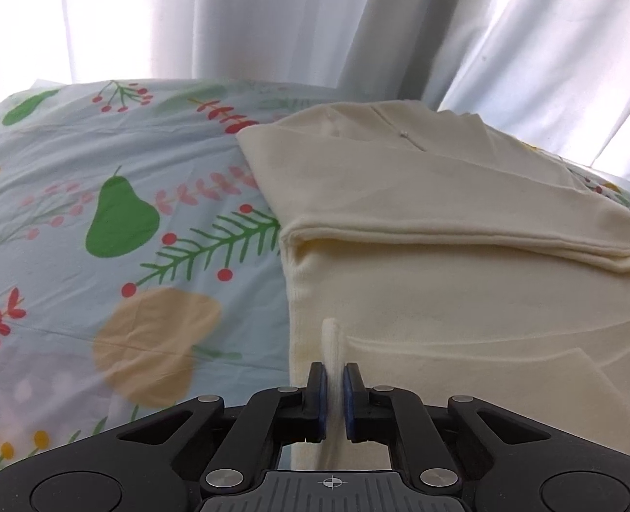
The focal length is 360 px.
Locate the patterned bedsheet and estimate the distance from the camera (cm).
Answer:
[87,207], 23.9 cm

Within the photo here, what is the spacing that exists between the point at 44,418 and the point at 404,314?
220 millimetres

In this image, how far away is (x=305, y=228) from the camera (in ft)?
0.748

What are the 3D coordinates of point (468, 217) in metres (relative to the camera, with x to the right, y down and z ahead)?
(0.121, -0.032, 0.268)

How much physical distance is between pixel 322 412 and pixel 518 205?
0.952 feet

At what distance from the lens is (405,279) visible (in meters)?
0.232

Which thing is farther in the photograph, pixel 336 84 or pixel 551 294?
pixel 336 84

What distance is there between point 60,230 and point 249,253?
14.9 centimetres

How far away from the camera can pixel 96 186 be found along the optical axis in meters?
0.254

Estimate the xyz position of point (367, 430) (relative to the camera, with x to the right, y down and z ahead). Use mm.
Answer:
(14, 48, 91)

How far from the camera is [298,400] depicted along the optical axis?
0.326 ft

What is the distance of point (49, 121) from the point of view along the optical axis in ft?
0.985

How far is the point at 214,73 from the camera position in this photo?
0.395 m

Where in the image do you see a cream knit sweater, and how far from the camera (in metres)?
(427,217), 0.259 metres

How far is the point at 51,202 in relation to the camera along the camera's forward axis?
23.7cm

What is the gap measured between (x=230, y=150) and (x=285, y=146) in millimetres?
51

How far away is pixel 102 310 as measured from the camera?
190 millimetres

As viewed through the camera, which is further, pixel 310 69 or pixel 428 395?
pixel 310 69

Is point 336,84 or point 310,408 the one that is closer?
point 310,408
